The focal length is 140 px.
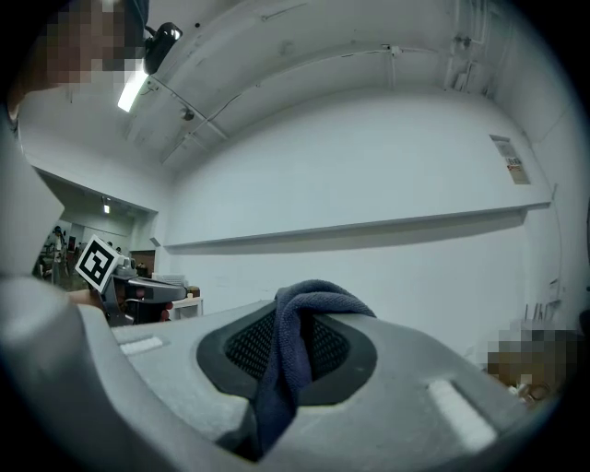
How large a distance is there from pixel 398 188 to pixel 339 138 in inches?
26.72

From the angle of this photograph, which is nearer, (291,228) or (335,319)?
(335,319)

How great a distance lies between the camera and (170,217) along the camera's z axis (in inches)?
84.69

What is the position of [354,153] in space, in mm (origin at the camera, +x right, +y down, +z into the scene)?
(507, -658, 1002)

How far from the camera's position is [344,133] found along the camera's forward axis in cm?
107.3

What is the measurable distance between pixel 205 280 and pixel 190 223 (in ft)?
2.749

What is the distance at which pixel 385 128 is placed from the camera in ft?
3.046

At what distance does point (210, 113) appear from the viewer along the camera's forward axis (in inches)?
53.40

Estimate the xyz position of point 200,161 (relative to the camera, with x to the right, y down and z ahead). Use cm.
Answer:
(-164.3, -128.0, 206.4)

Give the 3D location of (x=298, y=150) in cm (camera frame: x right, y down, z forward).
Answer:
(5.2, -79.5, 122.5)

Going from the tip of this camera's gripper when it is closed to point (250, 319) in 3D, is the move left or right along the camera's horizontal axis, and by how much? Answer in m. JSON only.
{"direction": "left", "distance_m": 0.018}

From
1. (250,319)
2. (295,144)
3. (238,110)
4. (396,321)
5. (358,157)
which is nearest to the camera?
(250,319)

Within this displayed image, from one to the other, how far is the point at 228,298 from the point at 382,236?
164.1 centimetres

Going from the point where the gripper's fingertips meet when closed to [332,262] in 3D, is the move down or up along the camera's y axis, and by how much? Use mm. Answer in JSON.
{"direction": "down", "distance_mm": 173}

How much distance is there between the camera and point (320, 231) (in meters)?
1.144

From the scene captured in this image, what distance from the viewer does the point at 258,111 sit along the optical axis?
4.931 ft

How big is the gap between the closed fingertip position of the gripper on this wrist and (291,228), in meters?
0.975

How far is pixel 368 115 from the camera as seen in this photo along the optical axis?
101.5 cm

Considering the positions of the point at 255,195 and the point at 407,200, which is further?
the point at 255,195

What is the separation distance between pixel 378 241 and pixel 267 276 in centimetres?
98.9

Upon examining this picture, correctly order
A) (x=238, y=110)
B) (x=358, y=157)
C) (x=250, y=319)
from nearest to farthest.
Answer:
(x=250, y=319) → (x=358, y=157) → (x=238, y=110)

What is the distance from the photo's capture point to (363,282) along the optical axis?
938 mm

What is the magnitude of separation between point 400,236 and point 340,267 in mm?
515

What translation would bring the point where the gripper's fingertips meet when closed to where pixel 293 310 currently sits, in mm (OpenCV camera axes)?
(8, -2, -21)

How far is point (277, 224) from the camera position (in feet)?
3.724

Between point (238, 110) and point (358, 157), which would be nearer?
point (358, 157)

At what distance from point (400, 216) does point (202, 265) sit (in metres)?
2.226
